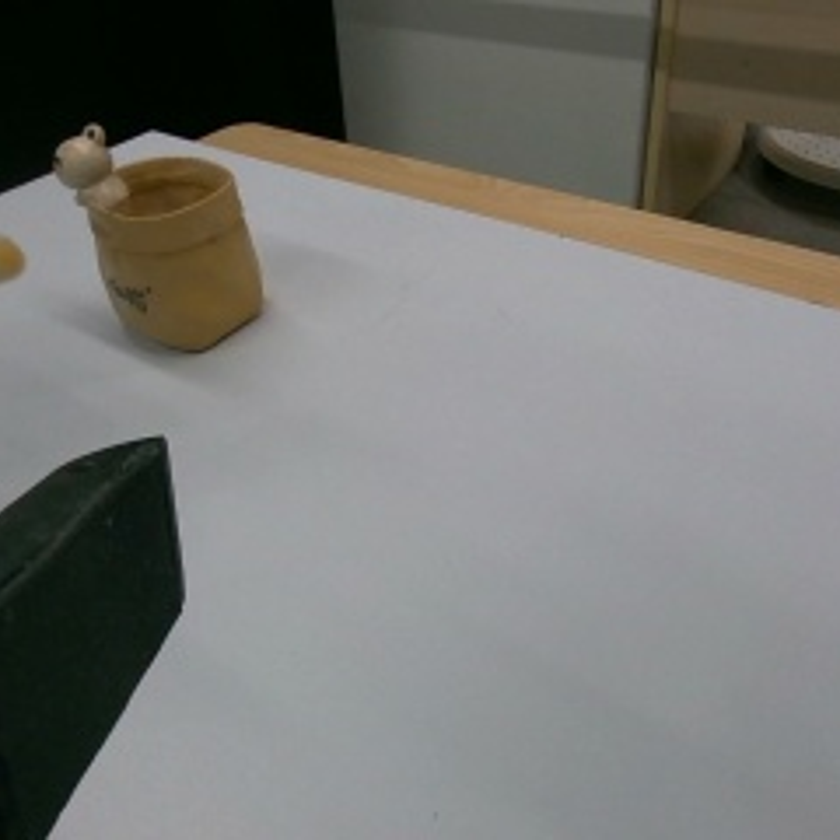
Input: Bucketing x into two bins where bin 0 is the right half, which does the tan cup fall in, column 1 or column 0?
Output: column 1
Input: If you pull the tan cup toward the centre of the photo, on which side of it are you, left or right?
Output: right
